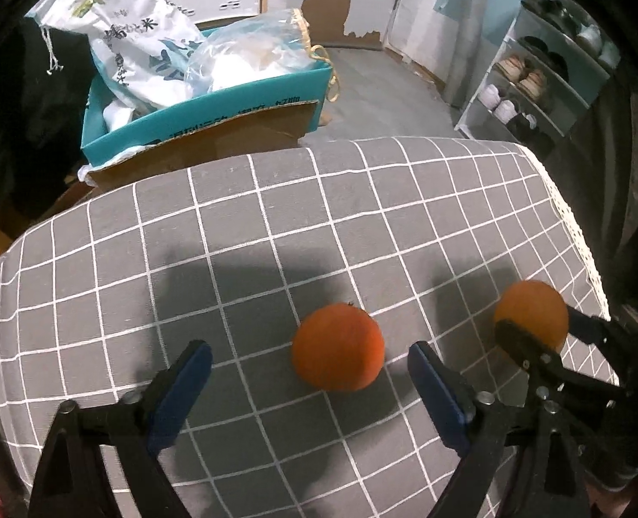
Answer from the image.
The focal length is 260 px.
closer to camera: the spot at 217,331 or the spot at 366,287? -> the spot at 217,331
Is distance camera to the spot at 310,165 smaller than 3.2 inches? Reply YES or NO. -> NO
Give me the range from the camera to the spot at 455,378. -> approximately 3.0 inches
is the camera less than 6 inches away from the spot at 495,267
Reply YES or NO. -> NO
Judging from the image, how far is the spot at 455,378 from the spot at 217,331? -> approximately 4.8 inches
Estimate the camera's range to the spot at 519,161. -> approximately 9.1 inches
